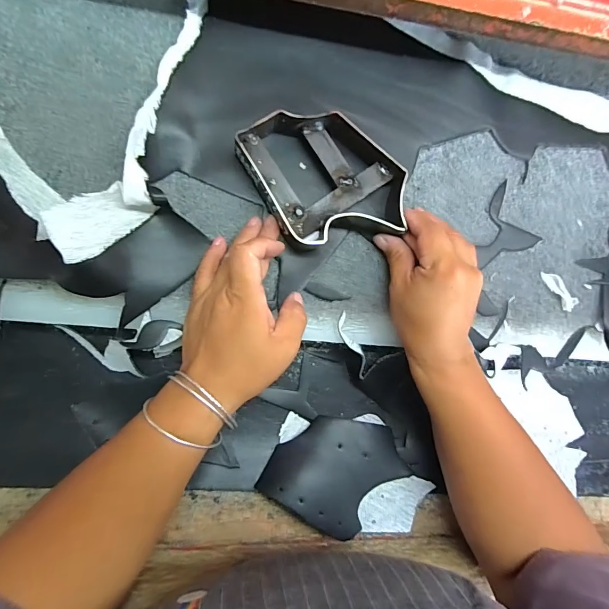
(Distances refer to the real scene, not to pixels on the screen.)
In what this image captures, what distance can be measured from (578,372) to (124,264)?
0.482 metres

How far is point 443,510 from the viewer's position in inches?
15.13

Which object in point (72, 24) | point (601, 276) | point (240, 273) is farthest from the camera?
point (601, 276)

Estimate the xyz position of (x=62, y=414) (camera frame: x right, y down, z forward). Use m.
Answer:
(-0.219, 0.099, 0.343)

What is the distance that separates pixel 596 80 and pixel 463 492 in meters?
0.438

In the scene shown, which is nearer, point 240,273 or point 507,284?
point 240,273

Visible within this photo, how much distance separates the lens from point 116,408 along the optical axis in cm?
34.3

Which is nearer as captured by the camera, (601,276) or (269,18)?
(269,18)

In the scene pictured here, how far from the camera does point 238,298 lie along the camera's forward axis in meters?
0.277

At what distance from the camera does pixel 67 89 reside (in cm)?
31.6

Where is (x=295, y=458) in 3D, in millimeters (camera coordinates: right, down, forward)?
(-8, 146, 358)

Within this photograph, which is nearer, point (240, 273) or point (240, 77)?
point (240, 273)

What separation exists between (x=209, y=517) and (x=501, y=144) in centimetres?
45.6

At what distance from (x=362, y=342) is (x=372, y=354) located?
0.138 feet

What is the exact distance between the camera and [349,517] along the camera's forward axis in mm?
345

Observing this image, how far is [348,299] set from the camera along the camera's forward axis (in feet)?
1.150

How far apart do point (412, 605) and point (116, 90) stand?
0.423 m

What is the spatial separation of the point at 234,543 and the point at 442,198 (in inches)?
14.92

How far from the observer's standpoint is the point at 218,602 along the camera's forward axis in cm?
20.9

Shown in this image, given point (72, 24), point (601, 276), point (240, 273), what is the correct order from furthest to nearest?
point (601, 276) > point (72, 24) > point (240, 273)

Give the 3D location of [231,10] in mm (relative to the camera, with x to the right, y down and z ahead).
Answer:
(-64, -256, 332)

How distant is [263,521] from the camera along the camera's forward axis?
1.155 ft

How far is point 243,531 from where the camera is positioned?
0.349 meters
